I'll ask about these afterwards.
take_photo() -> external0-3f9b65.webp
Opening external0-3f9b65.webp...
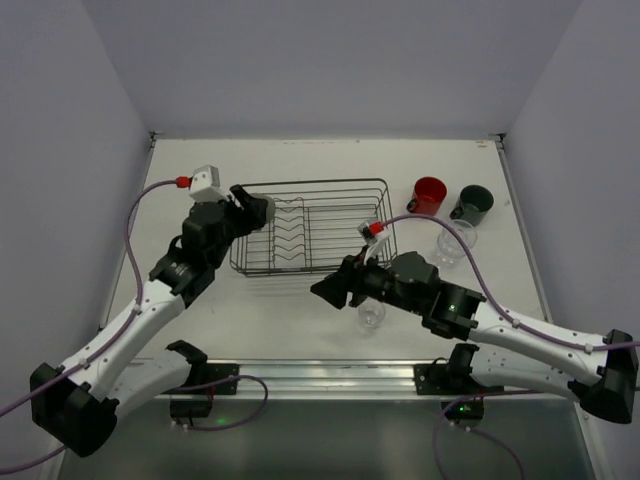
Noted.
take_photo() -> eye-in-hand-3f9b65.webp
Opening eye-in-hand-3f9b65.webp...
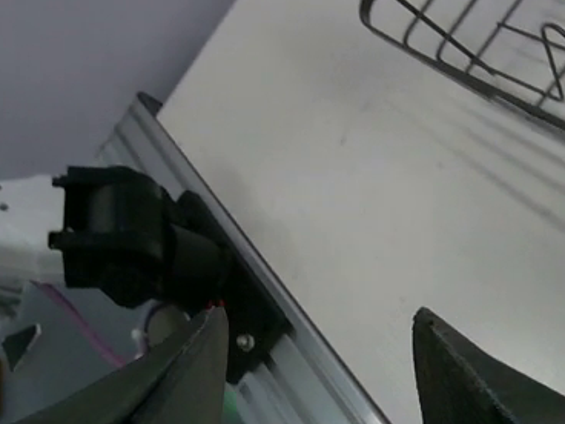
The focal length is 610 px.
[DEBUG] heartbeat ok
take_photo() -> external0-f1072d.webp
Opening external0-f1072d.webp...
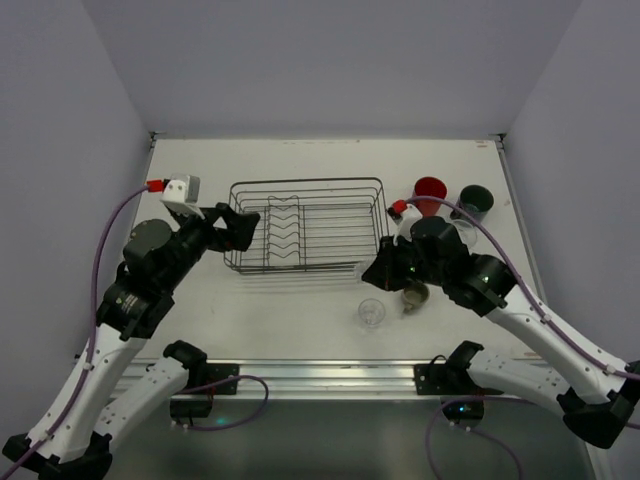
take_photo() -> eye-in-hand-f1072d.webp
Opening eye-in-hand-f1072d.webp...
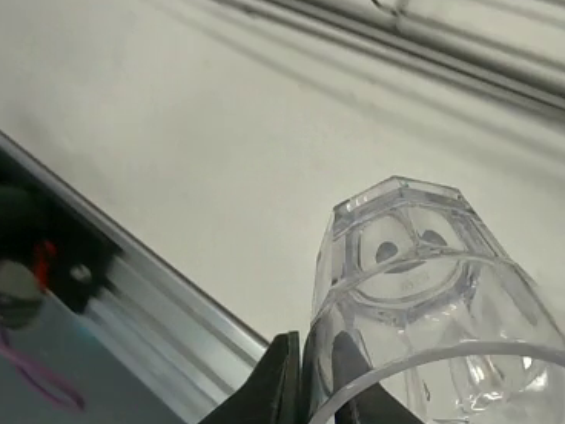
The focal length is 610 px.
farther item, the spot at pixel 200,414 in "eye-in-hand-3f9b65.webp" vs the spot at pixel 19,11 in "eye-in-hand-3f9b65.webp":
The spot at pixel 19,11 in "eye-in-hand-3f9b65.webp".
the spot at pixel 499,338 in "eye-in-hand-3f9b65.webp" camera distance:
0.348 m.
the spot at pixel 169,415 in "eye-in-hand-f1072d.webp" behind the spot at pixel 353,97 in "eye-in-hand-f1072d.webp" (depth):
0.080 m.
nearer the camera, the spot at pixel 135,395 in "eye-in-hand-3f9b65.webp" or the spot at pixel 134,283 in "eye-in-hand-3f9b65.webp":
The spot at pixel 135,395 in "eye-in-hand-3f9b65.webp".
